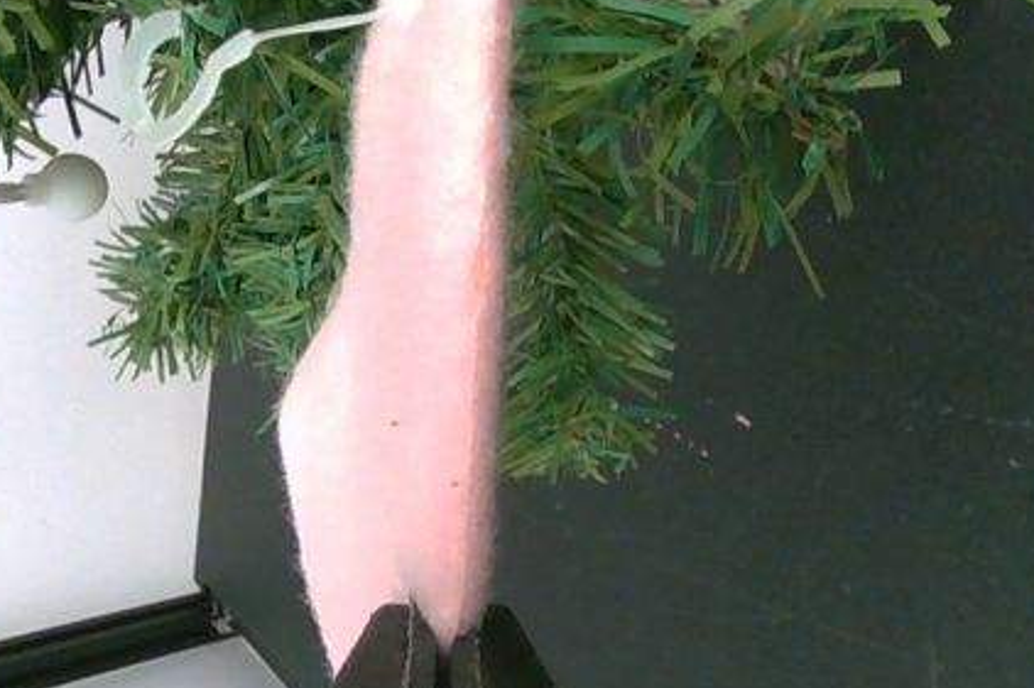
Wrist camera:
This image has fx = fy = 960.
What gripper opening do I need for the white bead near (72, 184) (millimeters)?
approximately 16 mm
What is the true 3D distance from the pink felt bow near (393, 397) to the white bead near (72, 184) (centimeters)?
approximately 14.7 cm
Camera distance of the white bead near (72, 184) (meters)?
approximately 0.211 m
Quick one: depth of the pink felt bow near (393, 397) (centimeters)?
approximately 9.1 cm
